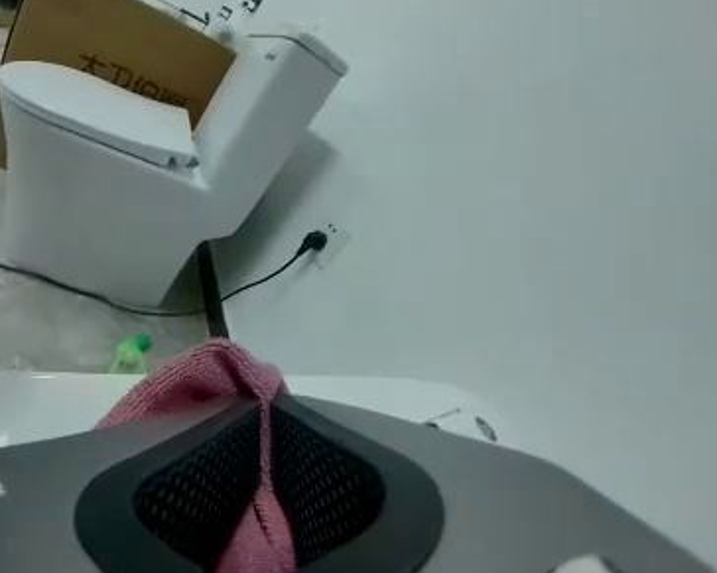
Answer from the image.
### Depth of pixel column 452, row 26 from the viewer? Use inches.
~18.3 inches

### What's the depth of pixel column 119, row 60 in this frame? Use inches.
~19.2 inches

### Farther one, pixel column 146, row 323 or pixel column 402, row 123?
Pixel column 146, row 323

### Please tell me the depth of pixel column 507, row 174 as seen from the camera. Use inches.
~15.2 inches

### how far away is pixel column 507, row 174 from pixel column 467, row 119
Use inches.
~4.7 inches

### Estimate the distance between the camera and pixel column 467, row 119. Use inches.
~17.0 inches

### depth of pixel column 389, row 26
Use inches.
~22.7 inches

### Pixel column 402, row 123 and pixel column 146, row 323: distance? Use inches.
~28.5 inches

